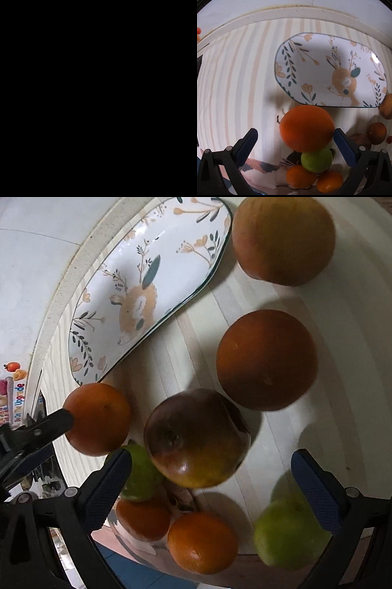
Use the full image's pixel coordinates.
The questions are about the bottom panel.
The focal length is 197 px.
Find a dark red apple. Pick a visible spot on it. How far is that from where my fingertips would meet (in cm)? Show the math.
Where the fingertips would meet: at (212, 448), depth ≈ 12.9 cm
Dark red apple: at (196, 438), depth ≈ 10.0 cm
Ahead = object depth − fingertip depth = 10.0 − 12.9 = -2.9 cm
Right of the fingertips ≈ -0.9 cm
Down from the fingertips ≈ -1.4 cm
Total distance = √(ahead² + right² + down²) = √((-2.9)² + (-0.9)² + (-1.4)²) = 3.3 cm
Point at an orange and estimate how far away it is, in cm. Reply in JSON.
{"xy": [98, 418], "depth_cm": 15.2}
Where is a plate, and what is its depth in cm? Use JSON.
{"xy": [174, 236], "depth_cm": 14.9}
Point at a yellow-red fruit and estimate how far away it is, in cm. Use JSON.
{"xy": [282, 236], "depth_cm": 6.8}
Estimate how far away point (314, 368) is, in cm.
8.3
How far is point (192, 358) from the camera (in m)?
0.157
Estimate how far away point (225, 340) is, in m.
0.093
